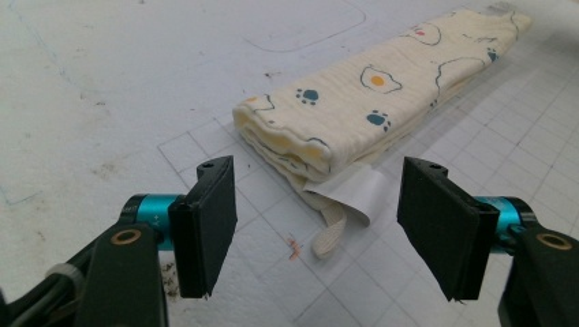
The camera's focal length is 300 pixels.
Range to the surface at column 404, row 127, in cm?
Around 19.3 cm
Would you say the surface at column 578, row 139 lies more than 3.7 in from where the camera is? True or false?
True
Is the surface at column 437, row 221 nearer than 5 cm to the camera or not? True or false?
False
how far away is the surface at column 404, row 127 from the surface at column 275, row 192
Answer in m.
Around 0.097 m
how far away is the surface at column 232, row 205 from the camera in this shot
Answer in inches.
Around 3.8 in
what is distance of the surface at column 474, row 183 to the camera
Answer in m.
Around 0.185 m
